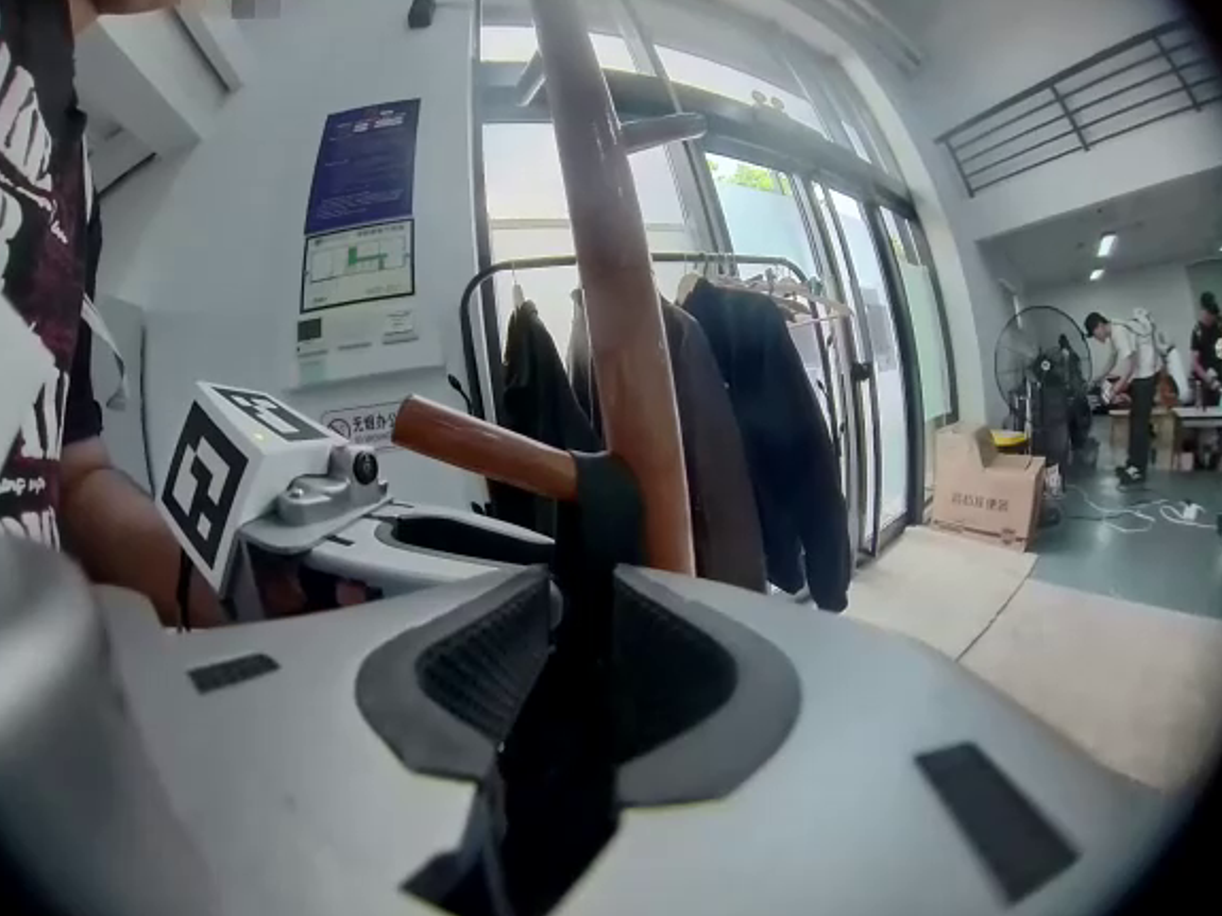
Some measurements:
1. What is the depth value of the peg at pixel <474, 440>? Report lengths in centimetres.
around 10.1 centimetres
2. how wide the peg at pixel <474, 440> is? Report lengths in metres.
around 0.017 metres
